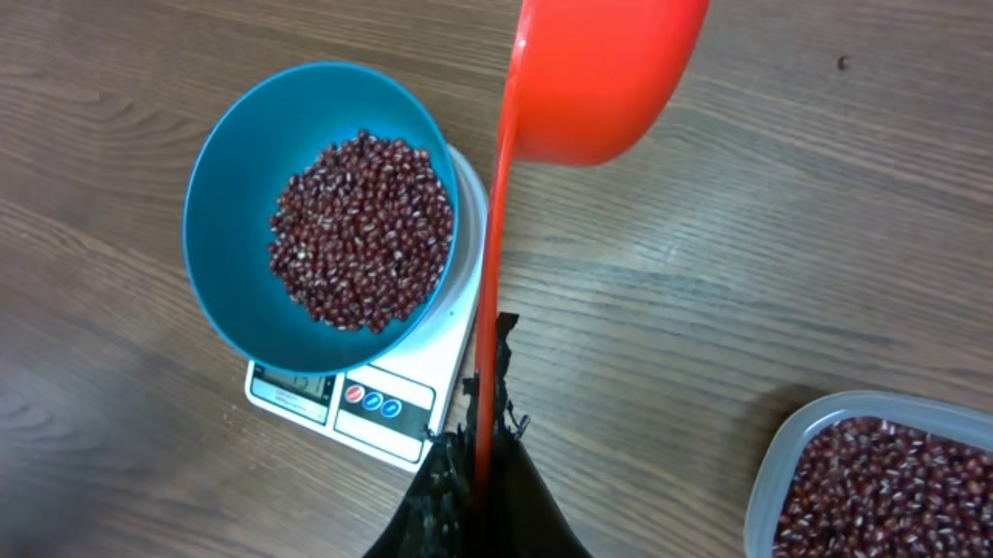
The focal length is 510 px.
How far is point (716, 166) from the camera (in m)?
0.31
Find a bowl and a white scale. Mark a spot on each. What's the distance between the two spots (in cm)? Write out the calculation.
Bowl: at (326, 99), depth: about 29.6 cm
White scale: at (366, 408), depth: about 34.2 cm
Gap across the image: about 19.5 cm
Depth gap = 34.2 - 29.6 = 4.6 cm
Straight-line distance = sqrt(gap across the image^2 + depth gap^2) = sqrt(19.5^2 + 4.6^2) = 20.0 cm
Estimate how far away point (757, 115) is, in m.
0.31
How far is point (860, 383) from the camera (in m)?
0.29
